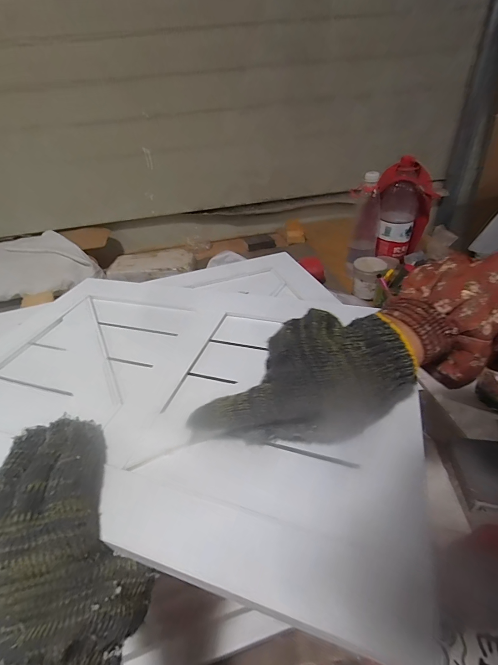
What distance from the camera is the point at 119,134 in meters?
1.051

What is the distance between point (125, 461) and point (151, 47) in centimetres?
121.1

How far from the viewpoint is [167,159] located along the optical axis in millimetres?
1136

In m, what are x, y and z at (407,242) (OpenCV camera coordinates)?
(0.440, -0.251, 0.909)

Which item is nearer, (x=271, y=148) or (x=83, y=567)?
(x=83, y=567)

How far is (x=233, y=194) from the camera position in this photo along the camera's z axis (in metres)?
1.222

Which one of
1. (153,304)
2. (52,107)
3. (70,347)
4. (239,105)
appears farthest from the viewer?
(239,105)

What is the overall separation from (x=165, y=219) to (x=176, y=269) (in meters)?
0.490

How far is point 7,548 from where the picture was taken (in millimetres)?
173

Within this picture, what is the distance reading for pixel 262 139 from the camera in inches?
49.01

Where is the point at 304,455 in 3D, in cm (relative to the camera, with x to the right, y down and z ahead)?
(3.8, 8.5, 22.8)

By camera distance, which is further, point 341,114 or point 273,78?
point 341,114

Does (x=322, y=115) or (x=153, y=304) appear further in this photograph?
(x=322, y=115)

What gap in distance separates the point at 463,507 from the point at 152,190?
1.222 metres

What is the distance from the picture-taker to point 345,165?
1357 millimetres

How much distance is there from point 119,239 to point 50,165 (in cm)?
31.3

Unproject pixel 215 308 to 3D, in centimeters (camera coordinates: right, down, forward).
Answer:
(-4.0, -2.8, 37.7)

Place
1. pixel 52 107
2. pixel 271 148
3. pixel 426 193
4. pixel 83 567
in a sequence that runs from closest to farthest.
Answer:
pixel 83 567 < pixel 426 193 < pixel 52 107 < pixel 271 148

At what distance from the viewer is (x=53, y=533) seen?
17.3cm

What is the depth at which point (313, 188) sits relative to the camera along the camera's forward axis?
4.702 feet

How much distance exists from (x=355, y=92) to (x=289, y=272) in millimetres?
1072

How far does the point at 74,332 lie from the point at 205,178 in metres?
1.041

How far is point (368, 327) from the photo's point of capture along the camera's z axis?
23.6 centimetres
